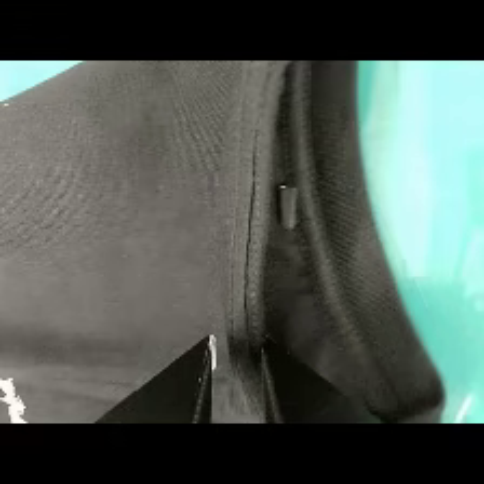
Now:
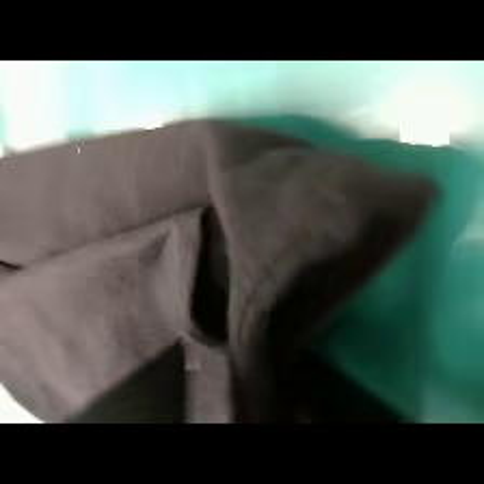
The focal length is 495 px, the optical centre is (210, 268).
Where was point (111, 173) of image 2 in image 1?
[51, 222]
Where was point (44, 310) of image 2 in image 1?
out of view
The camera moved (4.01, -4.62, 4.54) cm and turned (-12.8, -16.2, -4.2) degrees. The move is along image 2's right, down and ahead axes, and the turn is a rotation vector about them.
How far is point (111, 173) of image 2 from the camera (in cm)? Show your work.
Match in image 1: (51, 222)
Lens distortion: small
Corrected for the turn = (51, 222) rotated by (12.8, 16.2, 4.2) degrees = (200, 104)
Shift in x = 200 - 111 = 89 px
Pixels from centre = 200 - 210 = -10 px
Depth = (focal length × move right - pixels from centre × move ahead) / shift = (495 × 4.01 - (-10) × 4.54) / 89 = (1984.95 - (-45.4)) / 89 = 2030.35 / 89 = 22.8 cm
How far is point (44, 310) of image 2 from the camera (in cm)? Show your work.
Match in image 1: out of view, so can't triangulate
Depth by eye ≈ 30.3 cm
